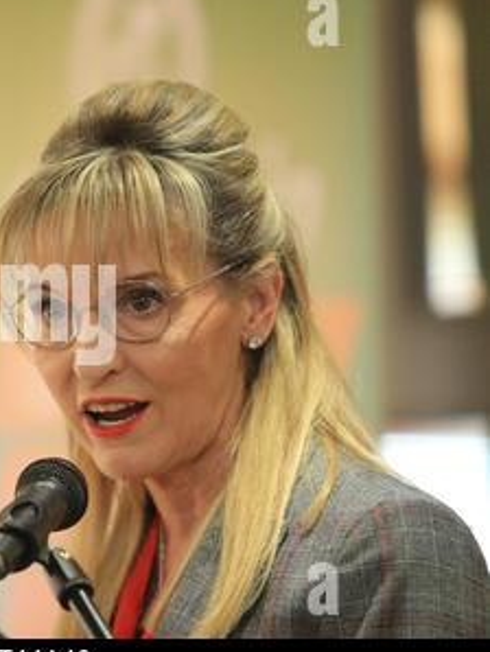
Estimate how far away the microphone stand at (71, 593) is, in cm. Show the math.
Edges: (51, 547), (97, 639)
Physical span ≈ 6.9 cm
Span in pixels = √((97 - 51)² + (639 - 547)²) = 103 px
Focal length ≈ 6130 px
Depth = focal length × physical span / span in pixels = 6130 × 6.9 / 103 = 410.7 cm
